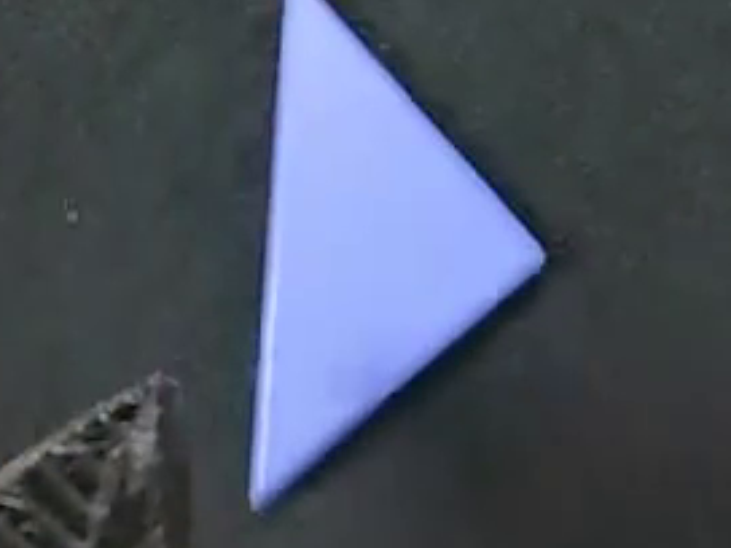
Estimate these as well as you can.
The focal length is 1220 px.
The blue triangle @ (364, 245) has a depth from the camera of 0.164 m.
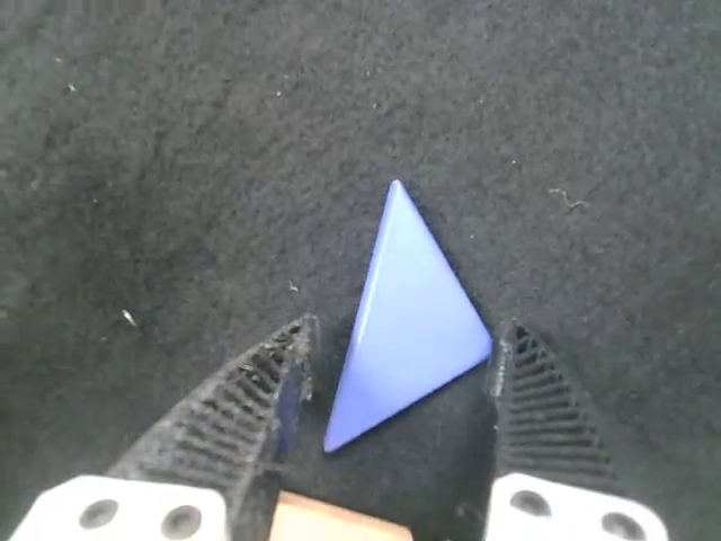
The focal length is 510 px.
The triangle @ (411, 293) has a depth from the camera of 0.131 m.
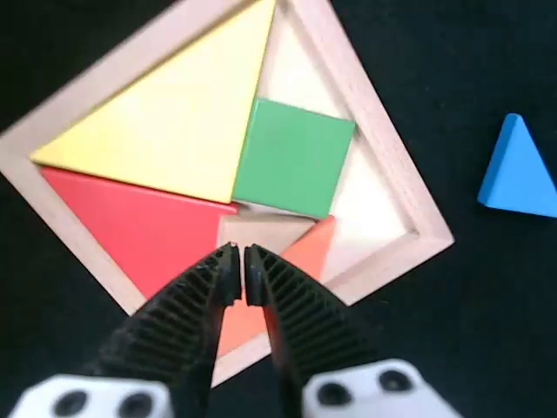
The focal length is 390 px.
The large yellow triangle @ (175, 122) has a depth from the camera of 0.138 m.
